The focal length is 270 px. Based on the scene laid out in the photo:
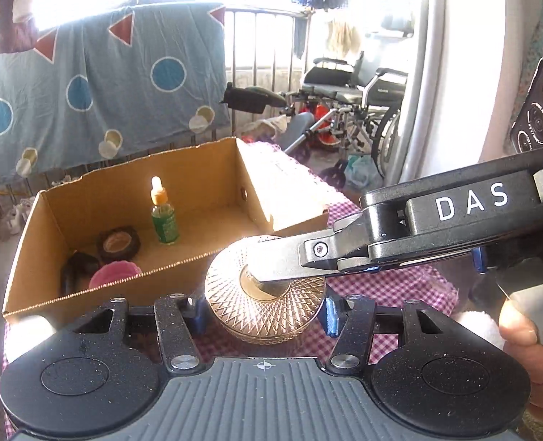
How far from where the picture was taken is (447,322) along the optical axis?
0.072 meters

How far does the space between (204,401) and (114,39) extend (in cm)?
154.6

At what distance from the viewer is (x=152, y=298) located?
0.608 ft

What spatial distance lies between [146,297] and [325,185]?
374 mm

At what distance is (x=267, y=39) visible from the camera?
56.52 inches

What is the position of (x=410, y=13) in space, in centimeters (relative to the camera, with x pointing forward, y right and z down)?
(106.2, 80.7, -118.8)

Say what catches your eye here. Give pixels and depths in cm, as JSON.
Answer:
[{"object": "gold jar", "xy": [265, 302], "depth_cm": 11.1}, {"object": "green dropper bottle", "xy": [163, 217], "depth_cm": 32.0}, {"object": "open cardboard box", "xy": [192, 274], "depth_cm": 19.4}, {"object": "dark tape roll", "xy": [118, 242], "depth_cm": 32.7}]

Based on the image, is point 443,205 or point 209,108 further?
point 209,108

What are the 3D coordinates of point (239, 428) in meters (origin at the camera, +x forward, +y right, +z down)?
(0.041, -0.006, 0.041)

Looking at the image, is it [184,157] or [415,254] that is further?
[184,157]

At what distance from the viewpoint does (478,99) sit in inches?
27.65

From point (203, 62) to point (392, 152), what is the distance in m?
1.108

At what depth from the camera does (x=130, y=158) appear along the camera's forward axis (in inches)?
55.93

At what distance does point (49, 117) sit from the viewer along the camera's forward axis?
3.233ft

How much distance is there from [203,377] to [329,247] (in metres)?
0.058

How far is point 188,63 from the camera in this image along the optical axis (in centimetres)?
126.1

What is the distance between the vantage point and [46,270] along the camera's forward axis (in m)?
0.217

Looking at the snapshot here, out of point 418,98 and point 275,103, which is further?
point 275,103
